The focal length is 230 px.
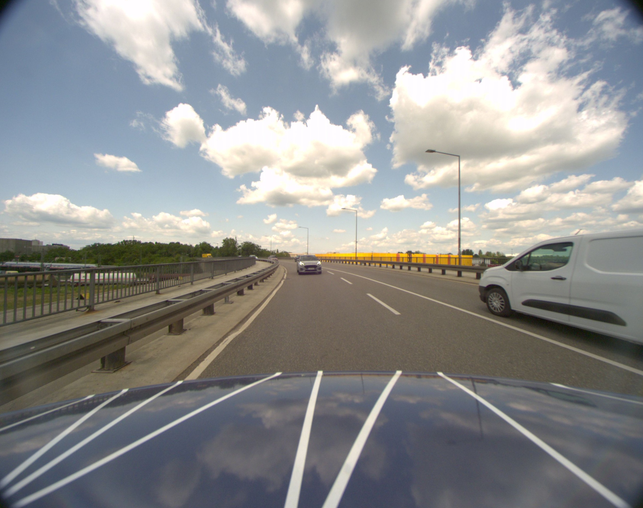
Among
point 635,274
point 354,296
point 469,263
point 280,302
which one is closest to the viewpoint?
point 635,274

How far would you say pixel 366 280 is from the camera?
45.3 ft

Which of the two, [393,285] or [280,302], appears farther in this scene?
[393,285]

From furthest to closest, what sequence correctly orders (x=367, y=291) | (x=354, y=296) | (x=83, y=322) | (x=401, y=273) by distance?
(x=401, y=273) > (x=367, y=291) > (x=354, y=296) > (x=83, y=322)

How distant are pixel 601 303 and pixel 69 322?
386 inches

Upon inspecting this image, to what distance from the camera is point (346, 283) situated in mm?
12819

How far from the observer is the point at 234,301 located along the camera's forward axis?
25.6 ft

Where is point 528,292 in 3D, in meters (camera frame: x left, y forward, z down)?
(-4.05, 4.58, 0.75)

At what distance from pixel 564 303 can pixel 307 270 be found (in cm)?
1408

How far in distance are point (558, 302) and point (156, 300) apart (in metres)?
9.93

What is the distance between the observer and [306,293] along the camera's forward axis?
32.4 feet

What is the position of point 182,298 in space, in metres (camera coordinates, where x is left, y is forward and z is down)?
(4.75, 7.98, 1.52)

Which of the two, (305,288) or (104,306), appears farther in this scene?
(305,288)

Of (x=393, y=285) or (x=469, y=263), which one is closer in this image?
(x=393, y=285)

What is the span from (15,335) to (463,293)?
1208cm

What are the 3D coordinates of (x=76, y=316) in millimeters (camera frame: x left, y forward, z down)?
(5574, 5289, 1431)

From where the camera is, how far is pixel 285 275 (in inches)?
710

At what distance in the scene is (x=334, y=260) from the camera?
38577mm

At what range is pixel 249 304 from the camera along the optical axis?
747cm

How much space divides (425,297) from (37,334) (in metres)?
10.1

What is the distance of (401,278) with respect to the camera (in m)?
14.4

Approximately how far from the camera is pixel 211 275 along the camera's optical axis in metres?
12.4

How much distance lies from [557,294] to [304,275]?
15.5 metres
